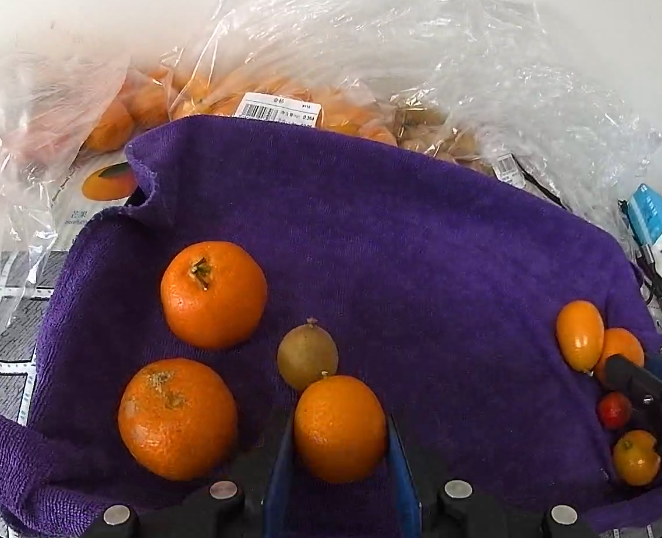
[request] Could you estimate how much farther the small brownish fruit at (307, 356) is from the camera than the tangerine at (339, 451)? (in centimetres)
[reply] It's 2.9 centimeters deeper.
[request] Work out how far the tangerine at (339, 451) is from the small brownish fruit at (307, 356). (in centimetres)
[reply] About 3.8 centimeters apart.
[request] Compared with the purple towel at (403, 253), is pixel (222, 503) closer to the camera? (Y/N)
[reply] Y
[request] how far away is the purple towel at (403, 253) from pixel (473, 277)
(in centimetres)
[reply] Somewhere around 4.3 centimeters.
